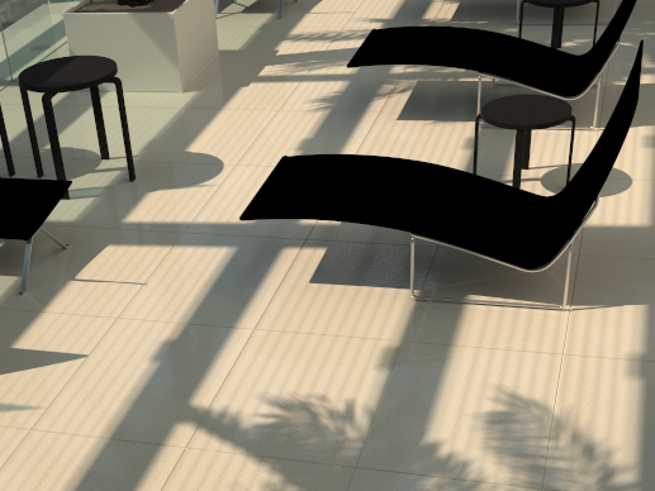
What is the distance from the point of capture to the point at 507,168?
26.0 ft

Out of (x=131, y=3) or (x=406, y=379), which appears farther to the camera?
(x=131, y=3)

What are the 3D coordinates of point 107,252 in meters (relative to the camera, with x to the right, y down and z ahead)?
(-1.40, 0.04, 7.09)

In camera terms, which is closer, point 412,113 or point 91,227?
point 91,227

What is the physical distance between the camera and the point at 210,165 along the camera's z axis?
327 inches

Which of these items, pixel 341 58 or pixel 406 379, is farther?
pixel 341 58

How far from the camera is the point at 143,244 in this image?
716cm

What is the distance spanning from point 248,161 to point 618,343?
11.3 ft

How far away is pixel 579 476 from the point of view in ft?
15.8

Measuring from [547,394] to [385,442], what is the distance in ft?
2.85

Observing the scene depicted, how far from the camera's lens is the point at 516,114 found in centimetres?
736

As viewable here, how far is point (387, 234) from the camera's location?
7.11m

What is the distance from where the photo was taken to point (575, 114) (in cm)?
880

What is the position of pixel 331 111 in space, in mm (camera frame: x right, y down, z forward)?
(17, -1019, 9163)

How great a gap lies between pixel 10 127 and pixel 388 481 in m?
5.68

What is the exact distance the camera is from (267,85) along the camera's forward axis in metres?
9.84

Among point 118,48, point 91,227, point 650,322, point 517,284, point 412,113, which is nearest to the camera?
point 650,322

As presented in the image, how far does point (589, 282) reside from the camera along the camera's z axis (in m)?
6.41

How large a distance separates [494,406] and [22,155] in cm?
486

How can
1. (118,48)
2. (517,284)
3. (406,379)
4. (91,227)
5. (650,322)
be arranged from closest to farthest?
(406,379)
(650,322)
(517,284)
(91,227)
(118,48)

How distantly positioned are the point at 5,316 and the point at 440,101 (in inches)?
166

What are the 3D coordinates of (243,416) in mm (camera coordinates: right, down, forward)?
(-402, 822, 5340)

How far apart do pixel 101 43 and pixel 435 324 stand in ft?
16.2
